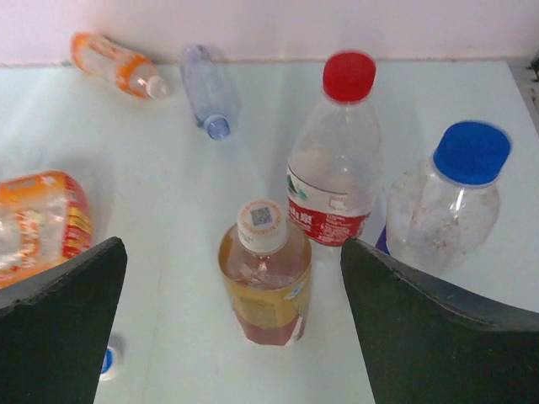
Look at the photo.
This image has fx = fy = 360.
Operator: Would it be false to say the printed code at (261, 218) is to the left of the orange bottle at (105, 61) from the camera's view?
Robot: yes
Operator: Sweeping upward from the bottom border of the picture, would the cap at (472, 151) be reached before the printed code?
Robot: no
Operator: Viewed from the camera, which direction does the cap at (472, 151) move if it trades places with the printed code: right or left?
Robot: left
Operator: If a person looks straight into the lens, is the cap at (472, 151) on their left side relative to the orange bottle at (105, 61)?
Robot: yes
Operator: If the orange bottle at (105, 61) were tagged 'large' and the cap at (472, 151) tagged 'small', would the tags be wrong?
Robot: no
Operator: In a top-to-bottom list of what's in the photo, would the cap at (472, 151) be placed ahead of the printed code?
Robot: yes
